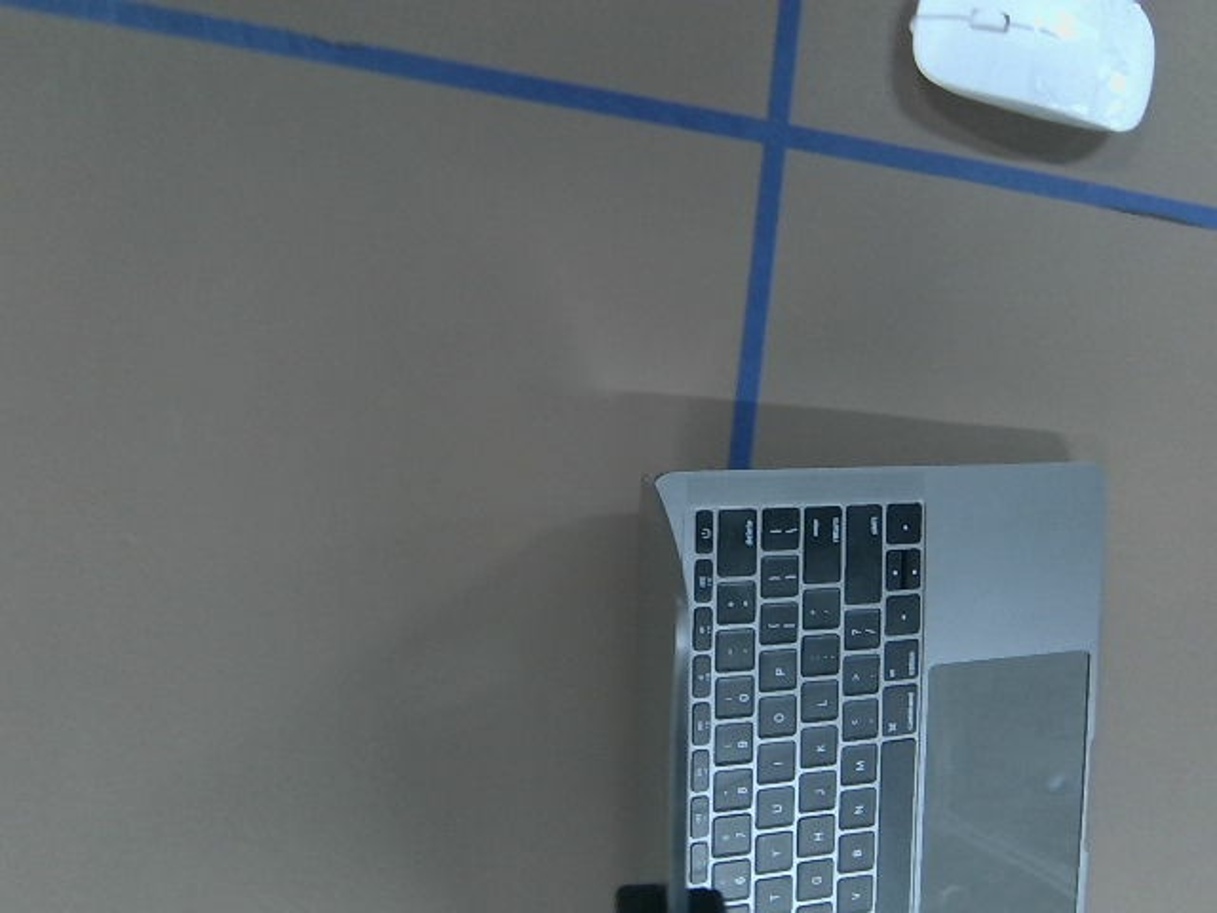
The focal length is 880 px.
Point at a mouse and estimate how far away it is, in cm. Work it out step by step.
Location: (1067, 61)
Endpoints: (917, 66), (1153, 66)
Size in pixels = 1153 - 917 = 236 px
True size: about 10.4 cm
Distance from the camera = focal length * true size / size in pixels = 880 * 10.4 / 236 = 38.8 cm
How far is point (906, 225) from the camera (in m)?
0.38
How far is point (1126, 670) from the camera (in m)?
0.40
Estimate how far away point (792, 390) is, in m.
0.38
